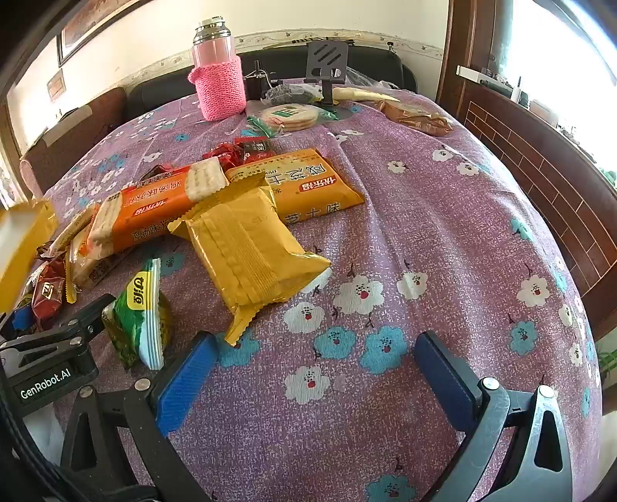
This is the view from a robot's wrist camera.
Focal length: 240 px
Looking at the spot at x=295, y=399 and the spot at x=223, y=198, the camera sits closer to the spot at x=295, y=399.
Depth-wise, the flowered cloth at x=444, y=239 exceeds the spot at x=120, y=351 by 5.3 cm.
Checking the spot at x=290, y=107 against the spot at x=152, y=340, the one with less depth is the spot at x=152, y=340.
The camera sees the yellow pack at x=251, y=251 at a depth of 10.6 cm.
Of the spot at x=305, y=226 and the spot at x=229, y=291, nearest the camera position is the spot at x=229, y=291.
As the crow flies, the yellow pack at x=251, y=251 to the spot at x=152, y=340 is 6.3 cm.
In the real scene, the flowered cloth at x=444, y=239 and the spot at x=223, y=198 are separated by 14.4 cm, point to point.
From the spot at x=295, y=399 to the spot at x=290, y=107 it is 33.9 cm.
